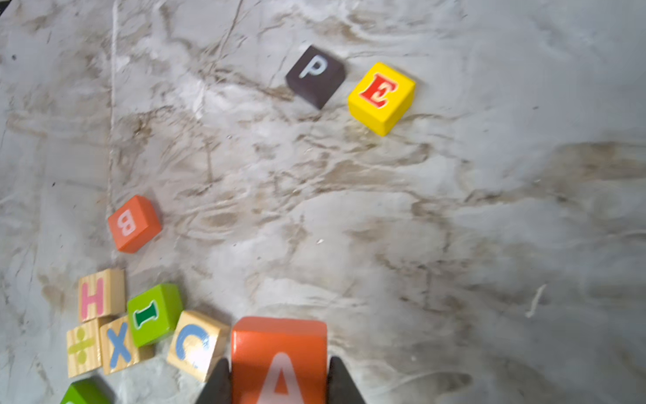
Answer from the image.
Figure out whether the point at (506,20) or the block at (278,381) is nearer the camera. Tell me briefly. The block at (278,381) is closer to the camera.
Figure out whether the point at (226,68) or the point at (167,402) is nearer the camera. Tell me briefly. The point at (167,402) is closer to the camera.
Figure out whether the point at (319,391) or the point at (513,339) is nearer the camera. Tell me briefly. The point at (319,391) is closer to the camera.
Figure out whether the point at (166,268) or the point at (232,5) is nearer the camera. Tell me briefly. The point at (166,268) is closer to the camera.
